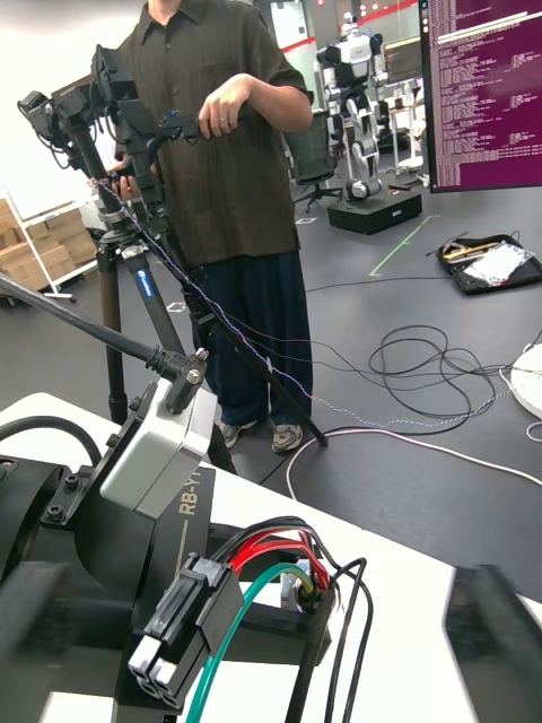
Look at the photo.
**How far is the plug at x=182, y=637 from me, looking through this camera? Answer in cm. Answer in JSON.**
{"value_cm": 8.6}

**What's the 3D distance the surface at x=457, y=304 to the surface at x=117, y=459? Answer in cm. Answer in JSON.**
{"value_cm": 257.4}

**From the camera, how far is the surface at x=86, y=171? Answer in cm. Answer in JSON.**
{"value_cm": 85.0}

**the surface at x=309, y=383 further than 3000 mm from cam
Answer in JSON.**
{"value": false}

